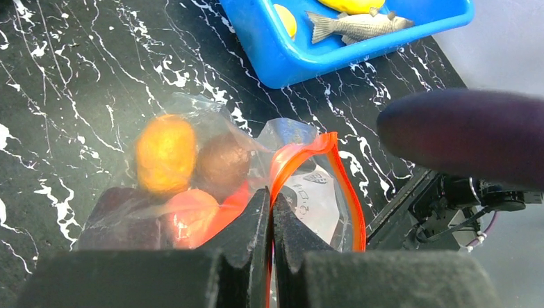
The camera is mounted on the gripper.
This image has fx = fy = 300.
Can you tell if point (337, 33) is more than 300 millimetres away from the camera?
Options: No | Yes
Yes
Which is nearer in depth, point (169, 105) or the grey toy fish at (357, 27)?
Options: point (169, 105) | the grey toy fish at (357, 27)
point (169, 105)
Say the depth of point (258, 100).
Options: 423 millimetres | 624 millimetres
423 millimetres
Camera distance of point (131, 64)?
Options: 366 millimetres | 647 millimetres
366 millimetres
